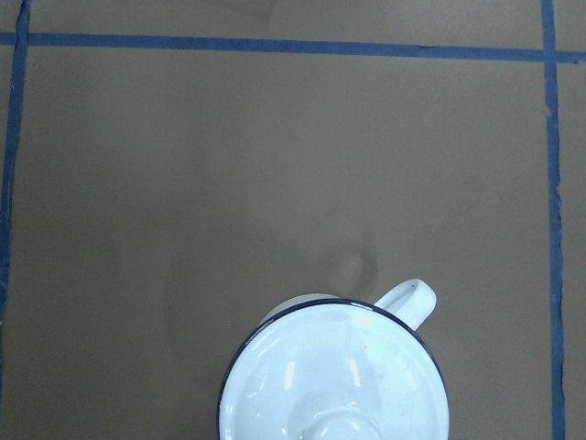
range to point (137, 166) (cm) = 30.9
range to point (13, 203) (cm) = 30.5
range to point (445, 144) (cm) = 31.5
